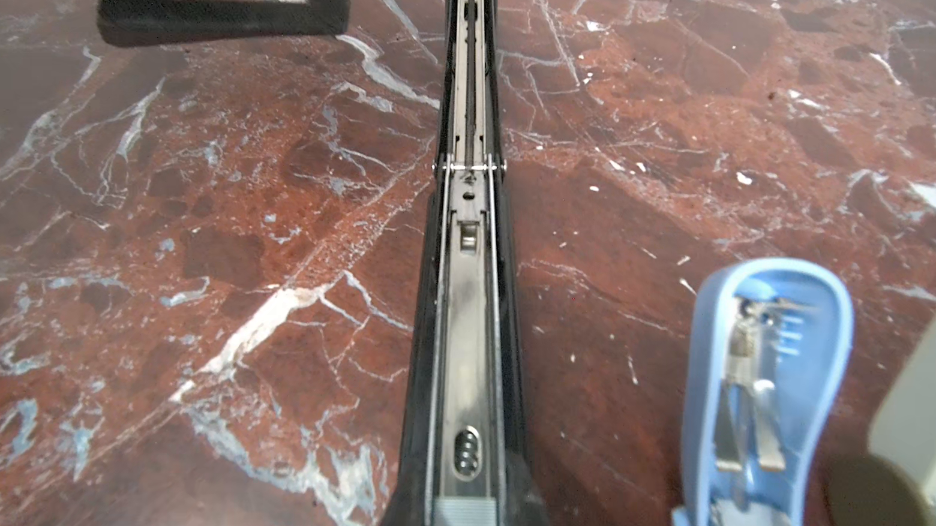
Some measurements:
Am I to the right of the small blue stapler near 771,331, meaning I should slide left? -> no
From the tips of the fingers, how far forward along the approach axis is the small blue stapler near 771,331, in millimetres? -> About 12 mm along the axis.
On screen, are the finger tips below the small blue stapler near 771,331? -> Yes.
